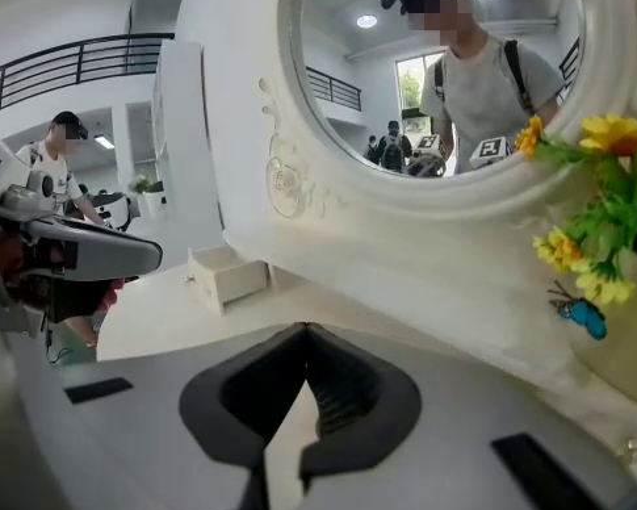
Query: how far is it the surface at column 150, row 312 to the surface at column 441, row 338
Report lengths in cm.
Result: 43.2 centimetres
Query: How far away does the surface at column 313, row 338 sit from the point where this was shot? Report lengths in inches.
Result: 4.1 inches
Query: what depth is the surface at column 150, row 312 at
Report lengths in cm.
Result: 29.6 centimetres
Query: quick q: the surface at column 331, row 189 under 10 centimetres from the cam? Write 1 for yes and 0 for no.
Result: 0
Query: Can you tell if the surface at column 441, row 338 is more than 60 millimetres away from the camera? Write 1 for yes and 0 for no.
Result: 1
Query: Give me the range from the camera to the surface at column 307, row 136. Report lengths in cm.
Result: 28.4 centimetres
